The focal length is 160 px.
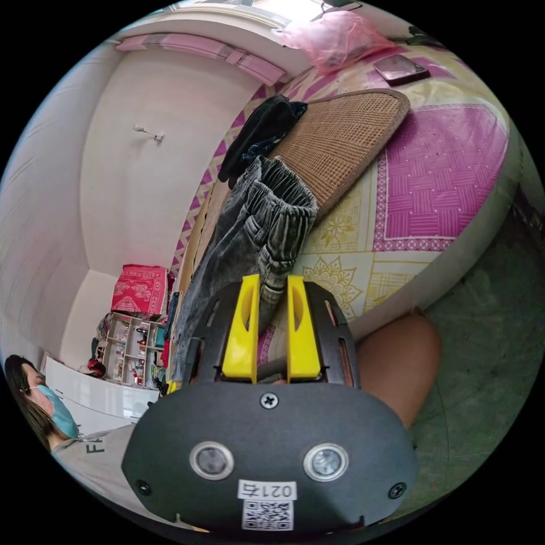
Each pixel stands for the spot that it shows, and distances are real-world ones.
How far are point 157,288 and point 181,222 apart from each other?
1.556 m

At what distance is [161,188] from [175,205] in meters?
0.401

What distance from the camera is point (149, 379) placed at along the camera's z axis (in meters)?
2.417

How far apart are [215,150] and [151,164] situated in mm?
1001

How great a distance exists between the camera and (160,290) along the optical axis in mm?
3058

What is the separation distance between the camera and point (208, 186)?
86.56 inches

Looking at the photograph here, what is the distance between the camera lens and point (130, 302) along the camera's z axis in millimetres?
2627

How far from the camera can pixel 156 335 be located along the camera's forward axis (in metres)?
2.922

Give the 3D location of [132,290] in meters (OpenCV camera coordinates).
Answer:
(-3.096, 0.206, 2.741)

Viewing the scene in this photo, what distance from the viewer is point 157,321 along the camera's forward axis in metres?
2.974

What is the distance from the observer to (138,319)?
9.248 ft

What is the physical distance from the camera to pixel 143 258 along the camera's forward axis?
9.669 feet

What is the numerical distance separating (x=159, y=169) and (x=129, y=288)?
99.81 inches

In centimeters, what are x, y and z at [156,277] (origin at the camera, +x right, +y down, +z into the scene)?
(-265.4, -6.8, 311.2)

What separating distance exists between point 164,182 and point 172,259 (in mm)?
1723

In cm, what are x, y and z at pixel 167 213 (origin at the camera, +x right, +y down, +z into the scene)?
(-190.2, -118.1, 237.4)

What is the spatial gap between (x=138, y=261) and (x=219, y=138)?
10.132 feet

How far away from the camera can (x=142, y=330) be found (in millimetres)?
2790
